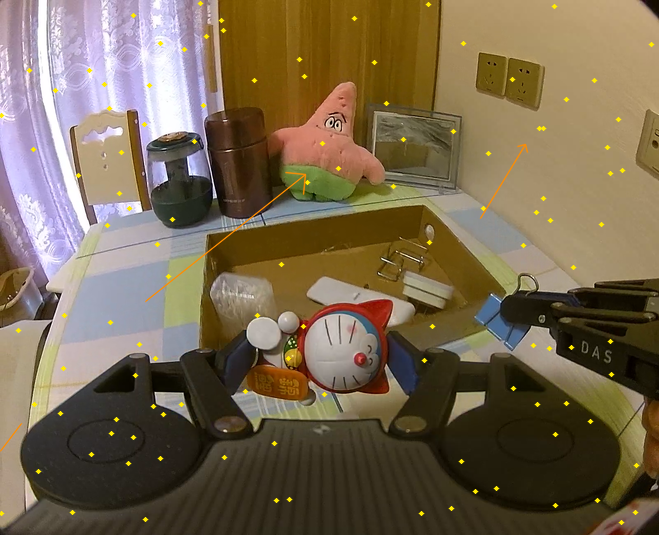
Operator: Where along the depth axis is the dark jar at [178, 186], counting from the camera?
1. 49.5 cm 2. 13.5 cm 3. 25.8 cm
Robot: 1
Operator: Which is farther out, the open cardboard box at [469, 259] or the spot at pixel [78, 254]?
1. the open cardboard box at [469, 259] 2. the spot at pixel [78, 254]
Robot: 2
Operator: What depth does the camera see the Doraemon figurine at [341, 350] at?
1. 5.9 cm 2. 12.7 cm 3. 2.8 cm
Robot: 2
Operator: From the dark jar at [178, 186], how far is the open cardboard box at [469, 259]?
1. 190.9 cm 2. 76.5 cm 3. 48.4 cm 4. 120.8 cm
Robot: 3
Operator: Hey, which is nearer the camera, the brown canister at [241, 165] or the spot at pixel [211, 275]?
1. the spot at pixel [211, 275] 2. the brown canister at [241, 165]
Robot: 1
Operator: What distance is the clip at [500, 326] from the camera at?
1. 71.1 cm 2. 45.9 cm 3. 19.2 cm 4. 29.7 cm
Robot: 3
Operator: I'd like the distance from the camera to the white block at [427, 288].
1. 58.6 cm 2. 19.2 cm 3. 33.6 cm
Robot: 3
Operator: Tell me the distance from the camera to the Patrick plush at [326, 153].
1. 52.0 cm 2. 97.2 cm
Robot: 1
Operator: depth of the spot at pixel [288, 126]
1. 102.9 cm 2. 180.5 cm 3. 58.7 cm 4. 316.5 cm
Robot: 3
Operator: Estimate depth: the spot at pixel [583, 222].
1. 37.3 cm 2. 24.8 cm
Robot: 1
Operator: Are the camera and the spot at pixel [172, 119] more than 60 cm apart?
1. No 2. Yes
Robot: 2
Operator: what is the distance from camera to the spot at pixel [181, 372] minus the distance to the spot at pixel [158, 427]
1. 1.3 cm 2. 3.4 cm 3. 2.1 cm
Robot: 2
